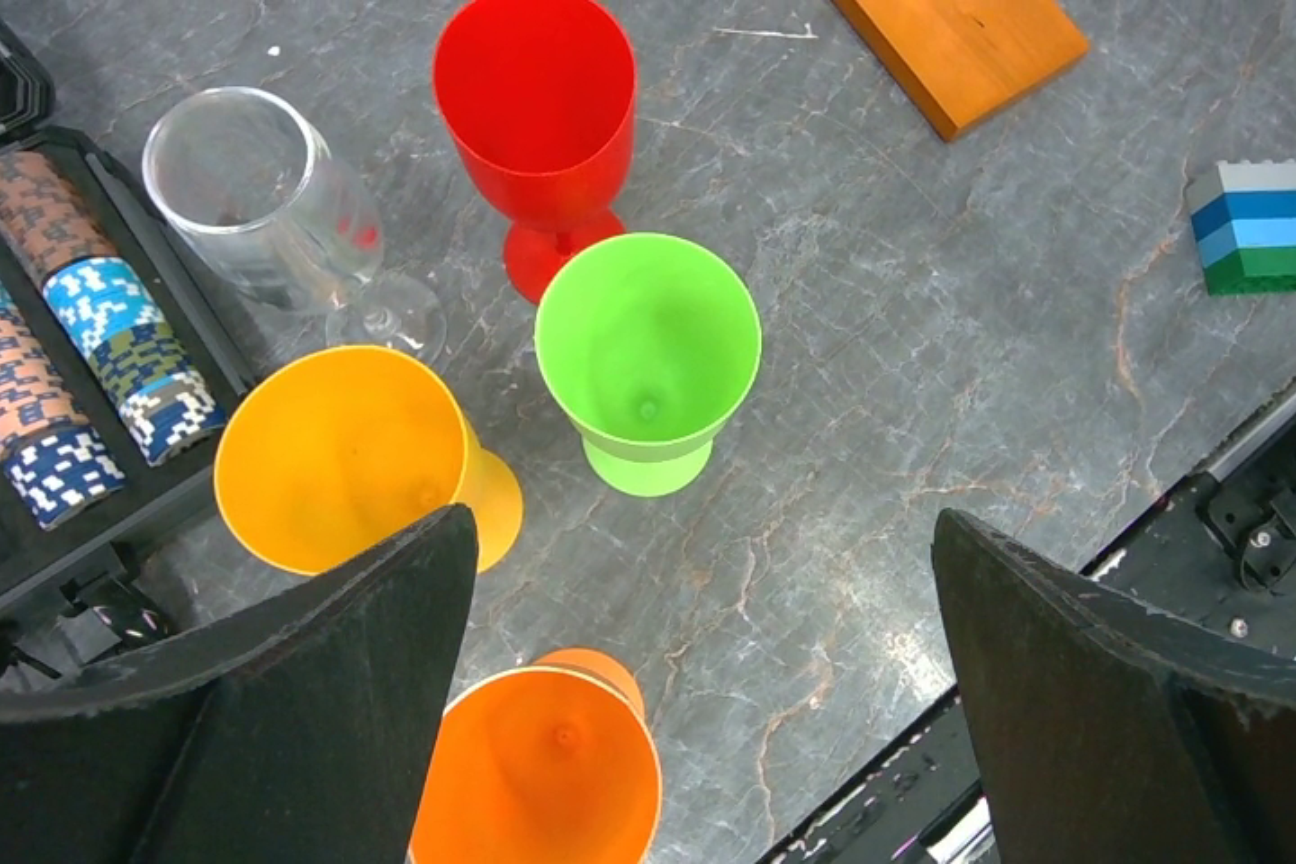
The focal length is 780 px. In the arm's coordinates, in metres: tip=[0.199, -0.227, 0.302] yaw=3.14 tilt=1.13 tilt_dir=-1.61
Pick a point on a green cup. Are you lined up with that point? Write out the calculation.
Green cup: pixel (650, 337)
Going straight down, the gripper lands at: (669, 598)
Gap right in the picture ≈ -0.012 m
Gap up in the picture ≈ 0.116 m
Picture right, in the arm's axes = (cos(yaw), sin(yaw)) = (cos(3.14), sin(3.14)) = (-1.000, 0.002)
Picture up, in the arm's axes = (-sin(yaw), cos(yaw)) = (-0.002, -1.000)
Move = gap right × picture right + gap up × picture up = -0.012 × (-1.000, 0.002) + 0.116 × (-0.002, -1.000) = (0.012, -0.116) m
New position = tip + move = (0.199, -0.227) + (0.012, -0.116) = (0.211, -0.343) m
Distance to move = √(0.012² + (-0.116)²) = 0.117 m
Lined up (within 0.02 m)? 0.117 ≥ 0.02, so no
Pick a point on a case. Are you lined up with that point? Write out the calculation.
Case: pixel (67, 567)
Going straight down, the gripper lands at: (669, 598)
Gap right in the picture ≈ -0.279 m
Gap up in the picture ≈ 0.012 m
Picture right, in the arm's axes = (cos(yaw), sin(yaw)) = (cos(3.14), sin(3.14)) = (-1.000, 0.002)
Picture up, in the arm's axes = (-sin(yaw), cos(yaw)) = (-0.002, -1.000)
Move = gap right × picture right + gap up × picture up = -0.279 × (-1.000, 0.002) + 0.012 × (-0.002, -1.000) = (0.279, -0.013) m
New position = tip + move = (0.199, -0.227) + (0.279, -0.013) = (0.478, -0.240) m
Distance to move = √(0.279² + (-0.013)²) = 0.279 m
Lined up (within 0.02 m)? 0.279 ≥ 0.02, so no
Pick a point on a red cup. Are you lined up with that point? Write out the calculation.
Red cup: pixel (533, 76)
Going straight down, the gripper lands at: (669, 598)
Gap right in the picture ≈ -0.067 m
Gap up in the picture ≈ 0.226 m
Picture right, in the arm's axes = (cos(yaw), sin(yaw)) = (cos(3.14), sin(3.14)) = (-1.000, 0.002)
Picture up, in the arm's axes = (-sin(yaw), cos(yaw)) = (-0.002, -1.000)
Move = gap right × picture right + gap up × picture up = -0.067 × (-1.000, 0.002) + 0.226 × (-0.002, -1.000) = (0.067, -0.226) m
New position = tip + move = (0.199, -0.227) + (0.067, -0.226) = (0.266, -0.453) m
Distance to move = √(0.067² + (-0.226)²) = 0.236 m
Lined up (within 0.02 m)? 0.236 ≥ 0.02, so no
